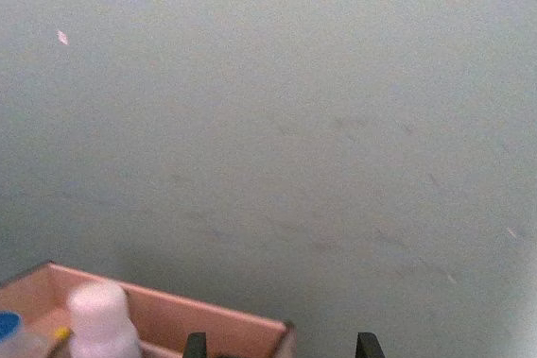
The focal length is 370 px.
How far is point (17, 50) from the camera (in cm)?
41.8
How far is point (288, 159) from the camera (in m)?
0.348
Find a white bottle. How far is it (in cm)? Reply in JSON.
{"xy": [103, 347], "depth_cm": 24.2}
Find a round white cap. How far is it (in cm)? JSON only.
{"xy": [97, 304], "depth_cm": 23.5}
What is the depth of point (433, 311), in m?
0.350
